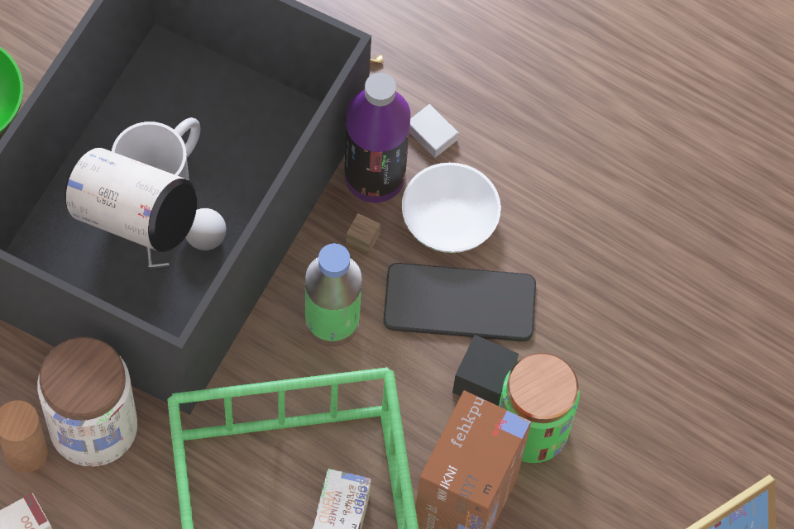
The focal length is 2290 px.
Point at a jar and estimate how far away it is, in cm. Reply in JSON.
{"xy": [542, 402], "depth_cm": 215.5}
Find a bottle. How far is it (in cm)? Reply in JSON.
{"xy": [376, 140], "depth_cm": 224.9}
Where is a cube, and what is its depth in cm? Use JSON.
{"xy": [363, 233], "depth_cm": 232.7}
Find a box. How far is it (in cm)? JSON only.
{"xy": [471, 467], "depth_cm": 208.2}
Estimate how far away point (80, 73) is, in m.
2.298
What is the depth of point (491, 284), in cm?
232.8
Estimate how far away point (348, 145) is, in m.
2.295
